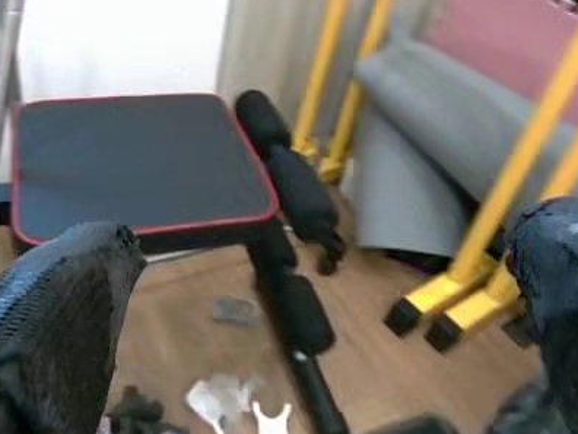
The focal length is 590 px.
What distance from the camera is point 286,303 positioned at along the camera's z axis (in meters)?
0.861

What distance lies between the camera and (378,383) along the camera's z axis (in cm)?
104.7

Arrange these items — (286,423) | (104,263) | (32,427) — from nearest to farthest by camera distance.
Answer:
(32,427), (104,263), (286,423)

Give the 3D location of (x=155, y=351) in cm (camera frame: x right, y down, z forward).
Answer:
(-22.4, 22.3, 99.4)

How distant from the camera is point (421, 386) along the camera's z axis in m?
1.062

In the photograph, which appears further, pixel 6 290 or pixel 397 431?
pixel 397 431

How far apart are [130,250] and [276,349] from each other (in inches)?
38.34

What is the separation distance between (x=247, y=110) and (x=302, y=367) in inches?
16.89

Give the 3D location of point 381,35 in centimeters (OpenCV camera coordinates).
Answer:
(19.0, -37.3, 119.8)

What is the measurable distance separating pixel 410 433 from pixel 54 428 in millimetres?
993

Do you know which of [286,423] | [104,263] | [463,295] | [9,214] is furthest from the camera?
[463,295]

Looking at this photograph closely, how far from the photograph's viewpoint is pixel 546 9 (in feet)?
3.824

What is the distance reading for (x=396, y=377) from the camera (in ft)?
3.496

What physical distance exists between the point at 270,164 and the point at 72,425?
714 millimetres

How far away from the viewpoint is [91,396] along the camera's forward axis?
0.275 ft

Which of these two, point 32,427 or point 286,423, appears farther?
point 286,423

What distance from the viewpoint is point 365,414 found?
39.34 inches

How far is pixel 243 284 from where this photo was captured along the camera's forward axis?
3.740ft

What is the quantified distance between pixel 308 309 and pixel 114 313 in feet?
2.513

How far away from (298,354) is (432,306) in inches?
11.95

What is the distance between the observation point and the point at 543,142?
996 millimetres

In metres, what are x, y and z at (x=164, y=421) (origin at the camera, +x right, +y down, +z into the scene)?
(-0.190, 0.307, 0.907)

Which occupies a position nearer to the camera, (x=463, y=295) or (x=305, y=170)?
(x=305, y=170)
